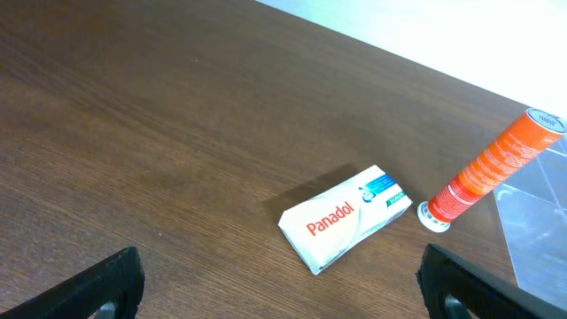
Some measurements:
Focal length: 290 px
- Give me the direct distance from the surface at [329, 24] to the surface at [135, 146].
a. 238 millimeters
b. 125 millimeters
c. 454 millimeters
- c
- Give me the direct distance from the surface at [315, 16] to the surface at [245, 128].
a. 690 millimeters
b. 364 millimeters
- b
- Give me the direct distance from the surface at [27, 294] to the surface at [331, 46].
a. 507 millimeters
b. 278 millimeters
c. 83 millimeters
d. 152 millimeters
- a
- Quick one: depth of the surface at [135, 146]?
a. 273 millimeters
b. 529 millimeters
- a
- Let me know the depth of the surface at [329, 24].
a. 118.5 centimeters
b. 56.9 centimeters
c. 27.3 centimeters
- b
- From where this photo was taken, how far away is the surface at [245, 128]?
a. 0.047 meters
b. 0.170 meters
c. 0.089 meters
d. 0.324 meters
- d
